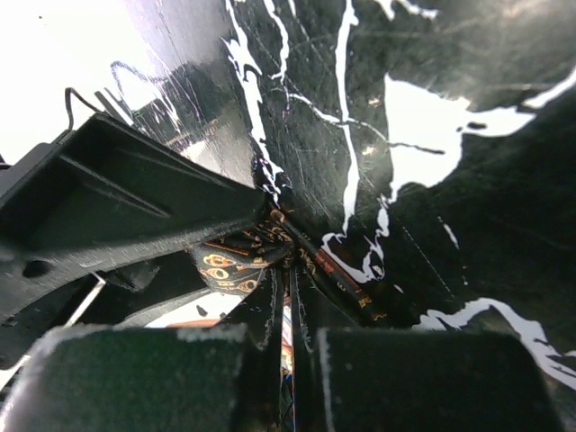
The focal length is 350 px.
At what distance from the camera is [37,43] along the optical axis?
2.081 ft

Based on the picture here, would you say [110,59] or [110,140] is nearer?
[110,140]

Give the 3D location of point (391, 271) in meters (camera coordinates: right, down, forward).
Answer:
(0.025, 0.013, 0.088)

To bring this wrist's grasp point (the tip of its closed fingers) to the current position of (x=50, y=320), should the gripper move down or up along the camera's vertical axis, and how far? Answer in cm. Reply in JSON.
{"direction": "down", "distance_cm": 2.7}

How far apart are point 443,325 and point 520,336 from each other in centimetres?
2.4

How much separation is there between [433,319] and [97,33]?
245 mm

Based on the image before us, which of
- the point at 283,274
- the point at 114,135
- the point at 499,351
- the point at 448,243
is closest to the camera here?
the point at 499,351

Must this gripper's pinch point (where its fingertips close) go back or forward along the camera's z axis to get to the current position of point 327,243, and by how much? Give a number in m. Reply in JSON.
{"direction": "back", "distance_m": 0.033}

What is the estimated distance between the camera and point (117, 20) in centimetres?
15.0

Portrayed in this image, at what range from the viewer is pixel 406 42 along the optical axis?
0.041 meters

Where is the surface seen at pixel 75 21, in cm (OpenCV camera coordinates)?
(-16.0, -14.7, 25.7)

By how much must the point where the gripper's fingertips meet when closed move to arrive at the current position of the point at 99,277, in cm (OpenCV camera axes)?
(-9.6, 1.0, 2.9)

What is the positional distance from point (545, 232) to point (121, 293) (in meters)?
0.178

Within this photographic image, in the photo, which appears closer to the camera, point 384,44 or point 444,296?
point 384,44

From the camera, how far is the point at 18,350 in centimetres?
14.9

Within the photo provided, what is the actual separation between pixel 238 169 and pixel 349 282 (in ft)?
0.217

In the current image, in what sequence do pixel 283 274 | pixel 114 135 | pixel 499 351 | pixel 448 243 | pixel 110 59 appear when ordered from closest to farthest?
pixel 499 351
pixel 448 243
pixel 283 274
pixel 114 135
pixel 110 59

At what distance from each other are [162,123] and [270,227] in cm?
14.2

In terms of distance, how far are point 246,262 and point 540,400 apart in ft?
0.358

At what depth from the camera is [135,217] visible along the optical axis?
0.443 feet

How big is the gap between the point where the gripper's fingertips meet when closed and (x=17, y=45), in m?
0.750

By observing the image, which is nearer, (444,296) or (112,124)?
(444,296)

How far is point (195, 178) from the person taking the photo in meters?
0.143

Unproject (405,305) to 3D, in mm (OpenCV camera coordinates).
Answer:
(31, 23, 95)

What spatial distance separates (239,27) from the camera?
70mm

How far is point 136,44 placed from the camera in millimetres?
151

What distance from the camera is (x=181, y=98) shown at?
0.489ft
